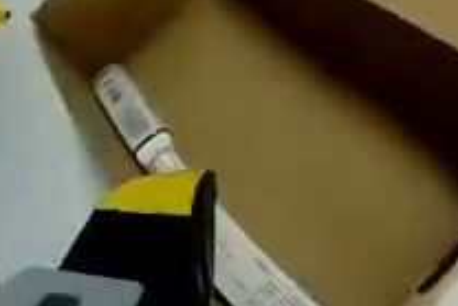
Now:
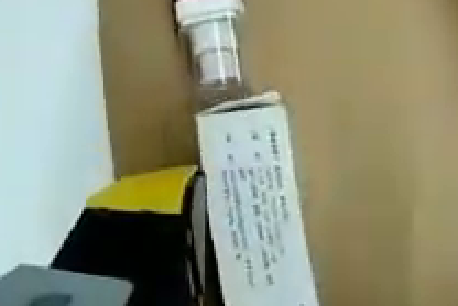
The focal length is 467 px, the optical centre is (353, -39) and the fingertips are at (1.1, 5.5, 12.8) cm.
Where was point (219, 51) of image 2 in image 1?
[172, 166]
